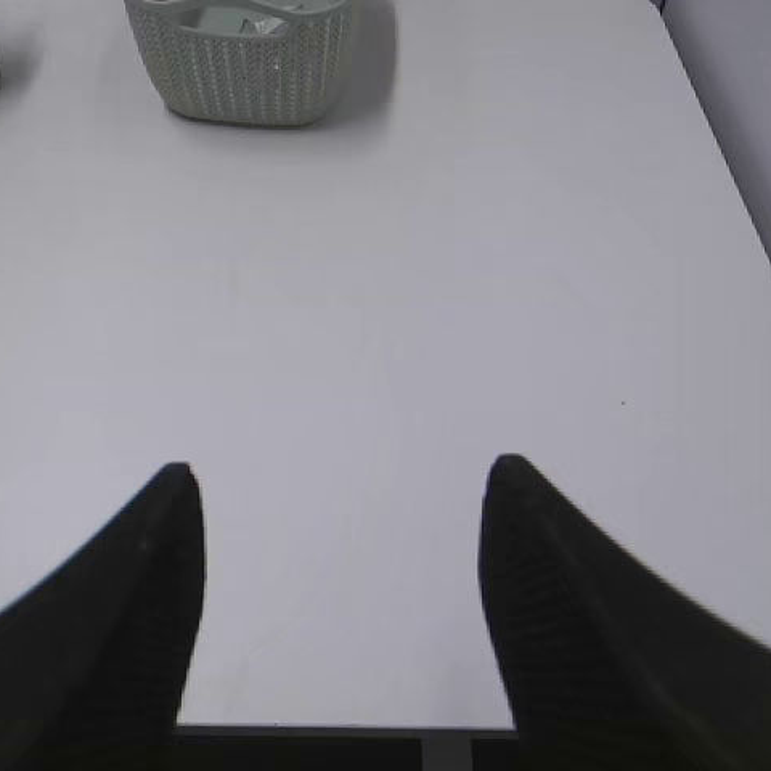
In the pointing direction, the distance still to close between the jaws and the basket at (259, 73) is 421 millimetres.
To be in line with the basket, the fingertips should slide 47 millimetres left.
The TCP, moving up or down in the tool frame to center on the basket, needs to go 30 millimetres up.
